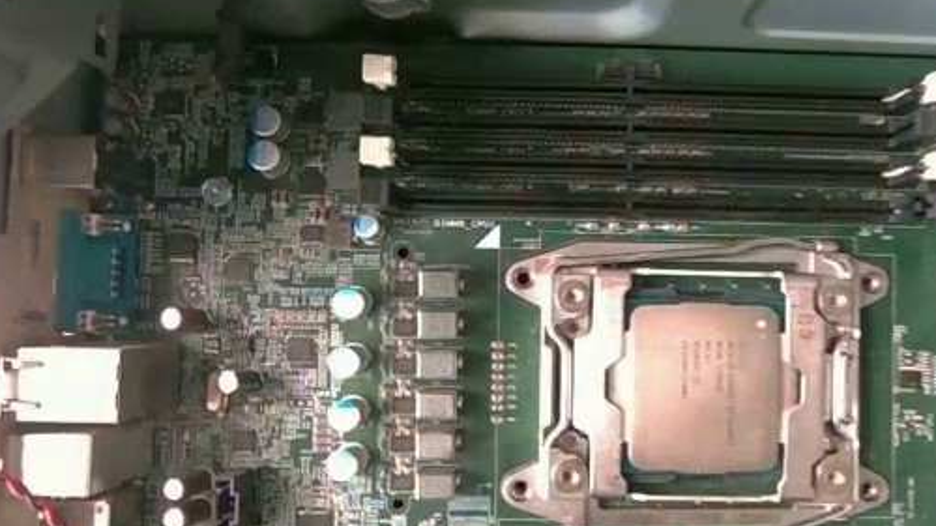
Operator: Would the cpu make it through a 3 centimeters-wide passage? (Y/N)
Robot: N
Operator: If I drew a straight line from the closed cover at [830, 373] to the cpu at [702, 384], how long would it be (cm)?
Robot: 3.5 centimeters
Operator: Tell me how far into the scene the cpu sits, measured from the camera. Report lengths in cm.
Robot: 19.0 centimeters
